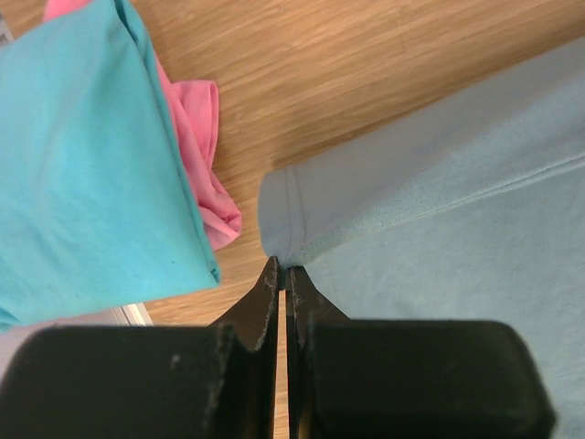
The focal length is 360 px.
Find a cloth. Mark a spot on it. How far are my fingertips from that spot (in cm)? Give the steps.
Where the fingertips would meet: pixel (285, 265), depth ≈ 14.9 cm
Cloth: pixel (102, 232), depth ≈ 24.8 cm
Ahead = object depth - fingertip depth = 24.8 - 14.9 = 9.9 cm
Right of the fingertips ≈ -12.9 cm
Down from the fingertips ≈ -1.0 cm
Distance = √(ahead² + right² + down²) = √(9.9² + (-12.9)² + (-1.0)²) = 16.3 cm
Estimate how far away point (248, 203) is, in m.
0.30
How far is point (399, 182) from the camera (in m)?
0.22
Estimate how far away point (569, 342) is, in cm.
28.7
